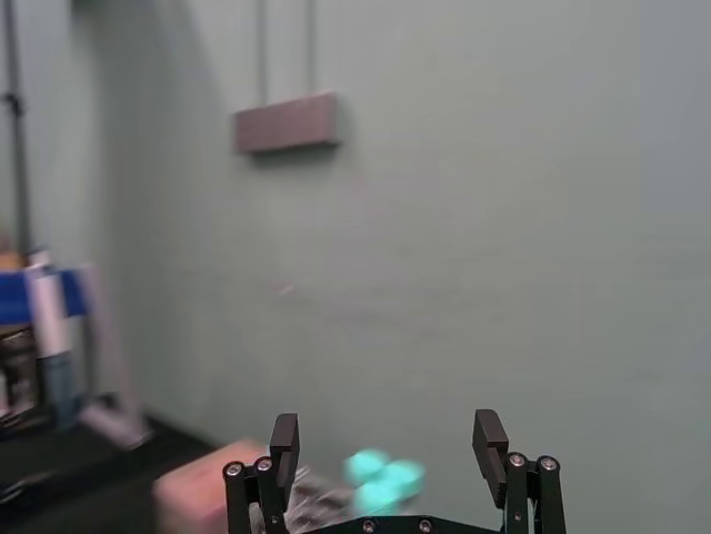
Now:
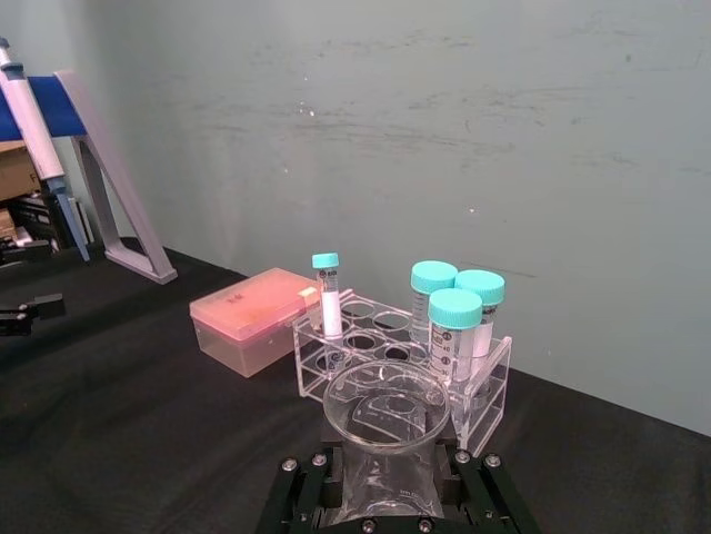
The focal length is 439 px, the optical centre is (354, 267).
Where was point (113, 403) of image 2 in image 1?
out of view
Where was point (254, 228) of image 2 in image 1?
[227, 387]
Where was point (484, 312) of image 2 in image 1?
[402, 502]
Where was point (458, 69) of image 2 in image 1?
[408, 272]
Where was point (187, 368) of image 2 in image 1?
out of view
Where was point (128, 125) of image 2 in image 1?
[123, 282]
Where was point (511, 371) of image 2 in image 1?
out of view
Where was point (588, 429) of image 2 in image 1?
out of view
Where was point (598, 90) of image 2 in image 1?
[514, 299]
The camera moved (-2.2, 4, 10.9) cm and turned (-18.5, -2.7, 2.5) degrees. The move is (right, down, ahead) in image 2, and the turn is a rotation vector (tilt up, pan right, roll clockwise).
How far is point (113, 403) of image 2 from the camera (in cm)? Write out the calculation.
Match in image 1: out of view, so can't triangulate
Estimated depth: about 38.5 cm
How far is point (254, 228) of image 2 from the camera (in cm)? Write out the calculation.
Match in image 1: (227, 387)
Lens distortion: small
Corrected for the turn = (227, 387) rotated by (18.5, 2.7, -2.5) degrees = (255, 247)
Shift in y = 247 - 228 = 19 px
Pixels from centre = 247 - 267 = -20 px
Depth = (focal length * move down - pixels from centre * move ahead) / shift = (439 * 4 - (-20) * 10.9) / 19 = (1756 - (-218)) / 19 = 1974 / 19 = 103.9 cm
